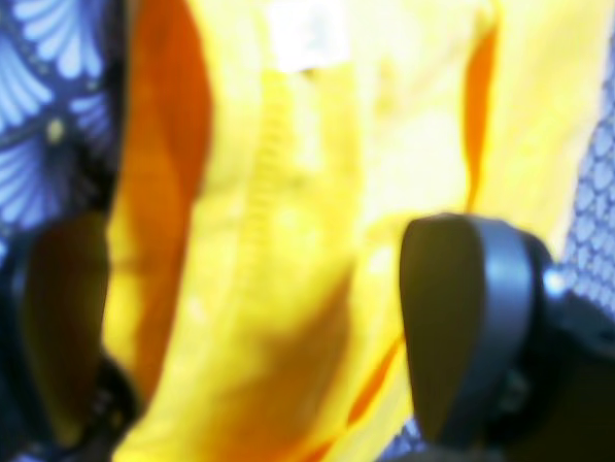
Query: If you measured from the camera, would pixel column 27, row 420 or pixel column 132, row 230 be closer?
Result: Looks like pixel column 27, row 420.
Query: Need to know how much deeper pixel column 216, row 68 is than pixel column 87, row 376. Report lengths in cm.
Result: Just about 3.2 centimeters.
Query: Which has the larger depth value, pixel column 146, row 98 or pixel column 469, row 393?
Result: Pixel column 146, row 98 sits farther back.
